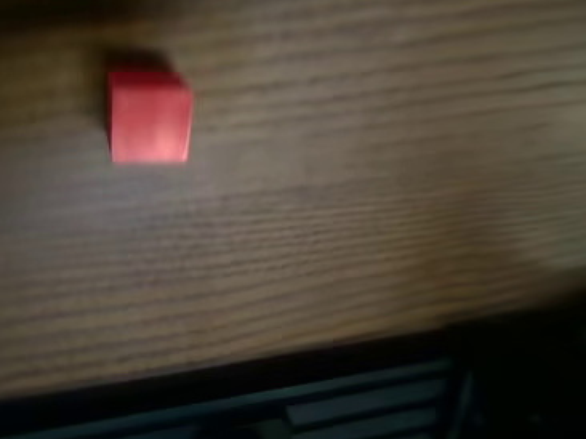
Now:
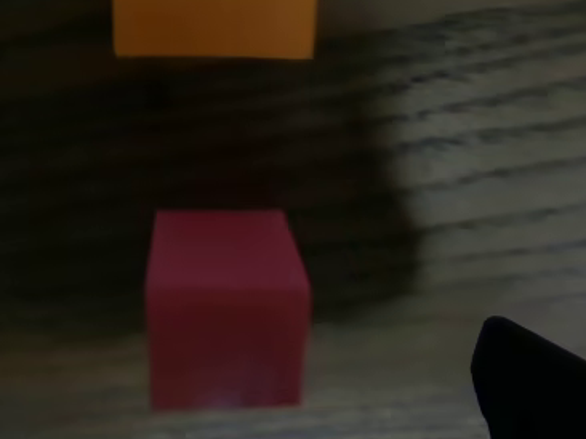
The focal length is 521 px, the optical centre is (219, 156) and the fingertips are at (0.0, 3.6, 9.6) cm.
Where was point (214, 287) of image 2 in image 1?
[146, 87]
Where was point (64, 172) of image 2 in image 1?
[57, 41]
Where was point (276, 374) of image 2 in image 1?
[176, 135]
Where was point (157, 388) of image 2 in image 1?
[114, 149]
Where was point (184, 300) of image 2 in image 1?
[131, 93]
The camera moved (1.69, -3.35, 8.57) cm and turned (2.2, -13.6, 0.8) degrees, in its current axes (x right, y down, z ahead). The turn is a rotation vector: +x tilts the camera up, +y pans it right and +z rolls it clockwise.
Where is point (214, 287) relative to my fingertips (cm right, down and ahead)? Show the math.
In image 1: (146, 87)
Lens distortion: small
Without the rotation = (146, 87) rotated by (-2.2, 13.6, -0.8) degrees = (270, 108)
Shift in y = 108 − 287 = -179 px
Pixels from centre = 108 − 156 = -48 px
Depth = (focal length × move down − pixels from centre × move ahead) ÷ shift = (521 × (-3.35) − (-48) × 8.57) ÷ (-179) = (-1745.35 − (-411.36)) ÷ (-179) = -1333.99 ÷ (-179) = 7.5 cm
Right of the camera = (x − centre x) × depth ÷ focal length = (214 − 219) × 7.5 ÷ 521 = -0.1 cm
Down from the camera = (y − centre y) × depth ÷ focal length = (287 − 156) × 7.5 ÷ 521 = 1.9 cm
Offset = (right, down, depth) − fingertips = (-0.1, 1.9, 7.5) − (0.0, 3.6, 9.6) = (-0.1, -1.7, -2.1) cm
If I closed now, would that point be between the fingertips? no
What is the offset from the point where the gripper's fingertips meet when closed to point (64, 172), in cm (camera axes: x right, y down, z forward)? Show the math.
In image 1: (57, 41)
Lens distortion: small
Without the rotation = (57, 41) rotated by (-2.2, 13.6, -0.8) degrees = (185, 68)
Shift in x = 185 − 64 = 121 px
Pixels from centre = 185 − 219 = -34 px
Depth = (focal length × move right − pixels from centre × move ahead) ÷ shift = (521 × 1.69 − (-34) × 8.57) ÷ 121 = (880.49 − (-291.38)) ÷ 121 = 1171.87 ÷ 121 = 9.7 cm
Right of the camera = (x − centre x) × depth ÷ focal length = (64 − 219) × 9.7 ÷ 521 = -2.9 cm
Down from the camera = (y − centre y) × depth ÷ focal length = (172 − 156) × 9.7 ÷ 521 = 0.3 cm
Offset = (right, down, depth) − fingertips = (-2.9, 0.3, 9.7) − (0.0, 3.6, 9.6) = (-2.9, -3.3, 0.1) cm
If I closed now, would that point be between the fingertips? no
